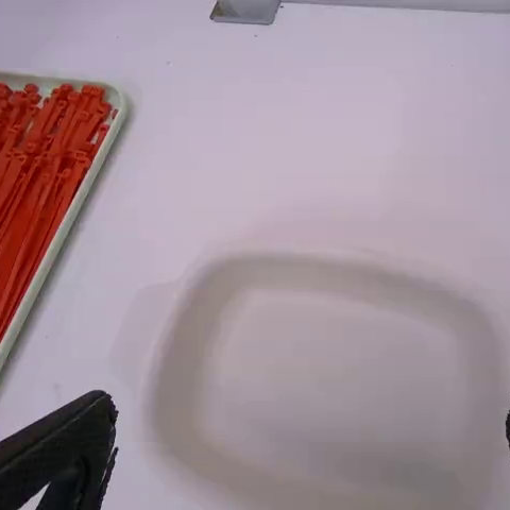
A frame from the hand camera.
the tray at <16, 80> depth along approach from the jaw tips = 34.6 centimeters
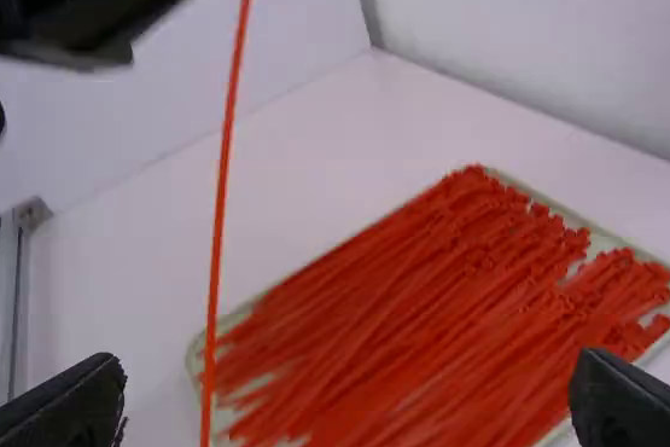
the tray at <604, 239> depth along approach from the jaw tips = 29.6 centimeters
